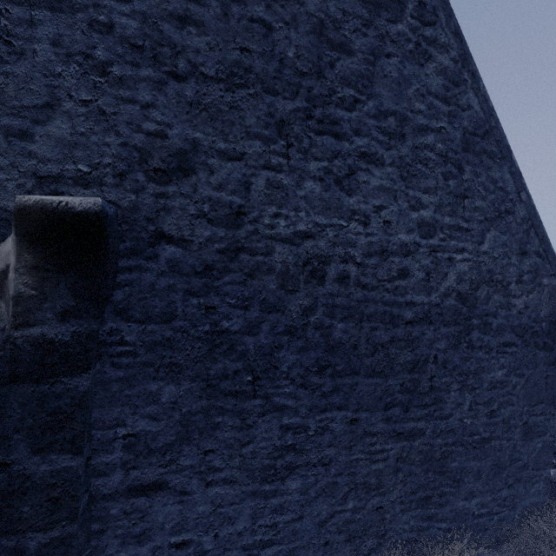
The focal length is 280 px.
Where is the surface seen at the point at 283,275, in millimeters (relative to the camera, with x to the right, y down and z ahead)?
(46, -18, 2260)

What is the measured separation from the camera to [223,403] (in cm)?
221

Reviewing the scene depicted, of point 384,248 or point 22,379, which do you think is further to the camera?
point 384,248

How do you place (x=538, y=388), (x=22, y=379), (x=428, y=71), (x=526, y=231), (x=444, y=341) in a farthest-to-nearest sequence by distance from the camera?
1. (x=538, y=388)
2. (x=526, y=231)
3. (x=444, y=341)
4. (x=428, y=71)
5. (x=22, y=379)

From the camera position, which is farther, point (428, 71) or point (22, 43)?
point (428, 71)

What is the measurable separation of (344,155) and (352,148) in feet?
0.32

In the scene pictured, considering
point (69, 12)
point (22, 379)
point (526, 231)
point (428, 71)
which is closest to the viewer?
point (22, 379)

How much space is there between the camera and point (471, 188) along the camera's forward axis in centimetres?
279

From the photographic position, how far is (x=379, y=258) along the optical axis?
2533 millimetres

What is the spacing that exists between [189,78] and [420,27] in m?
2.10

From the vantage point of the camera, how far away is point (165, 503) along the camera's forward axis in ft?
7.01

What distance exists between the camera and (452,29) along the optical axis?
2543 mm

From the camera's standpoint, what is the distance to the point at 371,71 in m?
2.32

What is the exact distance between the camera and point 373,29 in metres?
2.29

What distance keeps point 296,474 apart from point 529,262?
3400 mm

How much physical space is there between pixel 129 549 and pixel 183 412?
1090 mm

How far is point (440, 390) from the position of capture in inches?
116

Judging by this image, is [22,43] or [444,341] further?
[444,341]

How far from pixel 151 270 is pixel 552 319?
4.55 m

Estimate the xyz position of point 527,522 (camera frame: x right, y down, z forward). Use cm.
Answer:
(302, 295, 336)

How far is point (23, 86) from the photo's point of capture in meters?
1.62

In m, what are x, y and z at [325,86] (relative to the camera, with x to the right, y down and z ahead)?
(0.38, -1.52, 2.21)

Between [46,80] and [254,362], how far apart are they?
2287 mm
